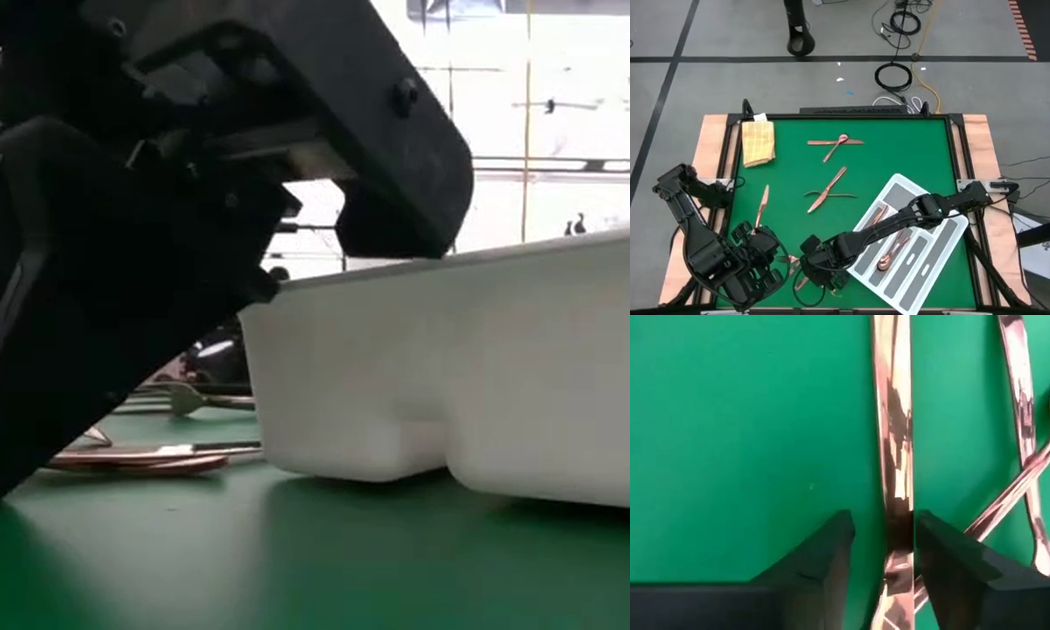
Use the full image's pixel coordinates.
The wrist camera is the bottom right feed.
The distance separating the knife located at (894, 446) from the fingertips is 3.3 cm.
